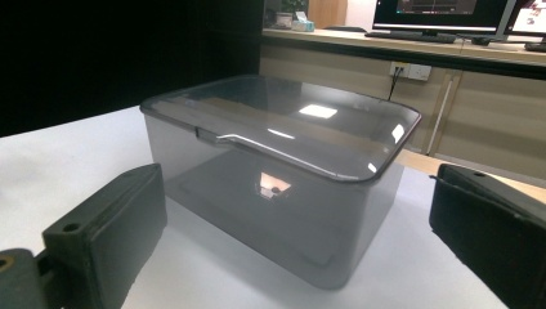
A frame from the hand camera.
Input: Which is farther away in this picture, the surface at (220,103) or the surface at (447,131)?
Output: the surface at (447,131)
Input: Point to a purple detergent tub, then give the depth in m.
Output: not visible
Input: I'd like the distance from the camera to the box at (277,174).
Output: 0.189 metres
